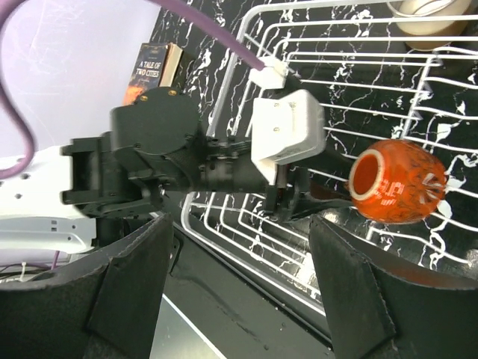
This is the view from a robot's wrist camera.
(1) Is less or more of the rack located at (362, 43) found on the photo's right half than on its left half?
A) less B) more
Solution: B) more
(2) If the robot's rightward approach in the camera view was meant to end in line with the squat orange-red ceramic cup, which error did it make, stopped short or overshot?
A) stopped short B) overshot
Solution: A) stopped short
(3) In a per-half count of items, which half's total, right or left, does the rack located at (362, 43) add to?
A) left B) right
Solution: B) right
